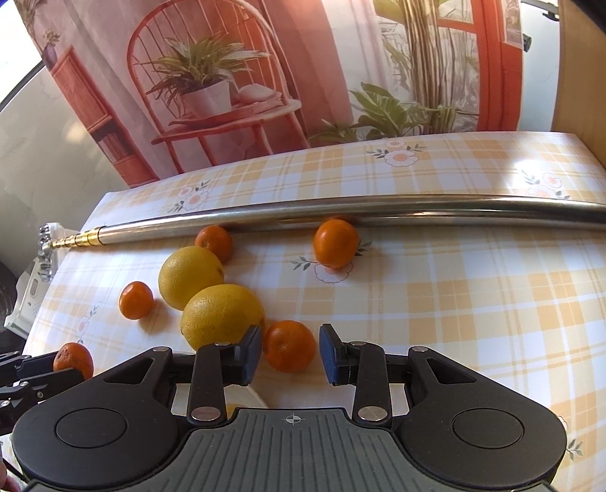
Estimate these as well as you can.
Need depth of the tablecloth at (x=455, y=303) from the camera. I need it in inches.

7.1 in

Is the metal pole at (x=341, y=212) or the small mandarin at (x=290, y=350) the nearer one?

The small mandarin

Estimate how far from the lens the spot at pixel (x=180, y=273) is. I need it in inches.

8.5 in

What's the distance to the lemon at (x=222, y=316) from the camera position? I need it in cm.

18.0 cm

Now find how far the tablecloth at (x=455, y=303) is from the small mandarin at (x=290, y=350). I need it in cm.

12.2 cm

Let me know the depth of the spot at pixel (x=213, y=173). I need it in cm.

39.8 cm

